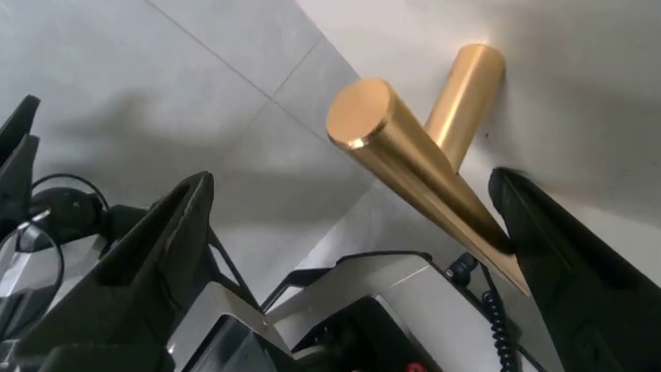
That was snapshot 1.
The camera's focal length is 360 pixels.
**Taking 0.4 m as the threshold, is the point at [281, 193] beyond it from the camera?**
Yes

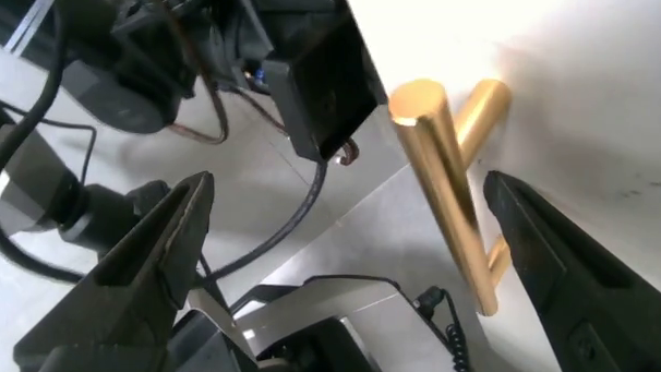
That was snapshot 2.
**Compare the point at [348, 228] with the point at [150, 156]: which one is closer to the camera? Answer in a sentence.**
Depth-wise, of the point at [348, 228] and the point at [150, 156], the nearer is the point at [150, 156].

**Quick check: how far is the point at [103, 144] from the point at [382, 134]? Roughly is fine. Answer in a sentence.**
The distance separating the point at [103, 144] and the point at [382, 134] is roughly 0.55 m.

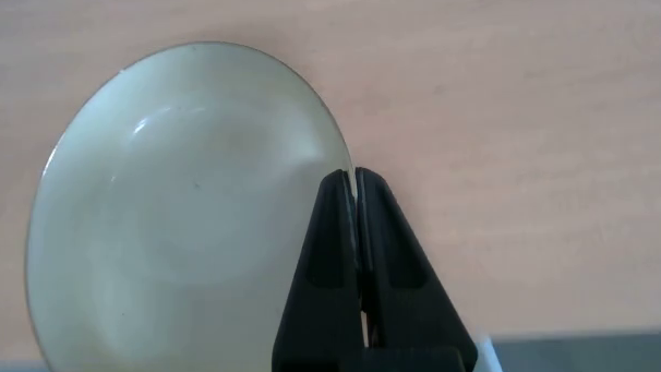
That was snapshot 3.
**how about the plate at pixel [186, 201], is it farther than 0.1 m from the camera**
Yes

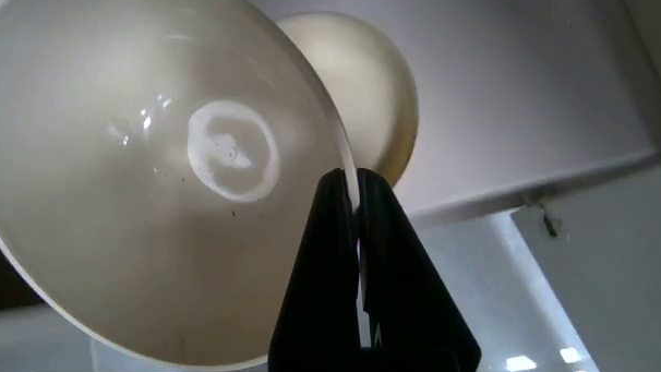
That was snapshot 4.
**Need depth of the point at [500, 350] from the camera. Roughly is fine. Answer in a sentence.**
The point at [500, 350] has a depth from the camera of 0.58 m.

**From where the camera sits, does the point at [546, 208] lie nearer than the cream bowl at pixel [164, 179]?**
No

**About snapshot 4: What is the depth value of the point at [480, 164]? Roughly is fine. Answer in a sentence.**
The z-distance from the camera to the point at [480, 164] is 0.24 m.

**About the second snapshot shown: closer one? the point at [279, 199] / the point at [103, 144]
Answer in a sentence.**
Comparing how far the point at [279, 199] and the point at [103, 144] are from the camera, the nearer is the point at [103, 144].

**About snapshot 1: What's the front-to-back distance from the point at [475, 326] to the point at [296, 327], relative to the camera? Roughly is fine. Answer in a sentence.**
The distance from the camera to the point at [296, 327] exceeds that to the point at [475, 326] by 0.13 m.

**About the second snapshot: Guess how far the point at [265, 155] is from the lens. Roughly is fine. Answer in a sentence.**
The point at [265, 155] is at a depth of 0.74 m.

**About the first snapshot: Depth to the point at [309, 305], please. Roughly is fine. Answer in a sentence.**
Relative to the camera, the point at [309, 305] sits at a depth of 0.62 m.

